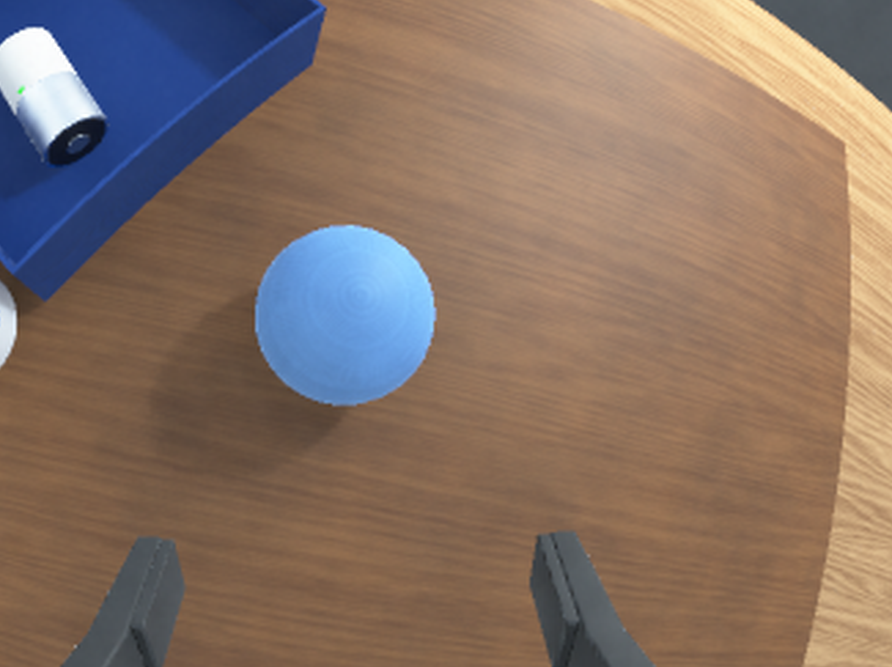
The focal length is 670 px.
Question: how far till the fingertips are even with the tray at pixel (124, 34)
(Unit: millimeters) Answer in JSON.
Answer: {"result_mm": 245}

Question: up or down in the cam view to aim at the battery
Answer in JSON.
Answer: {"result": "up"}

Question: Where do I need to move, side to side and up and down, to be pointing at the tray? (Unit: millimeters) Answer in JSON. Positive means left and down.
Answer: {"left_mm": 116, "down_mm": -109}

Question: Are my finger tips less than 180 mm off from the ball? Answer in JSON.
Answer: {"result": true}

Question: What's the along-axis gap between the gripper tips and the battery? (Unit: millimeters) Answer in JSON.
Answer: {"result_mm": 185}

Question: side-to-side offset of the battery from fingertips
(Unit: millimeters) Answer in JSON. Count left as positive.
Answer: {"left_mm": 132}

Question: How far must the end effector move forward until its tips are level with the spot at pixel (253, 555)? (Unit: millimeters) Answer in JSON.
Answer: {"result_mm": 129}

Question: Side of the spot at pixel (253, 555) with respect to the end effector: left or right? Answer in JSON.
Answer: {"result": "left"}

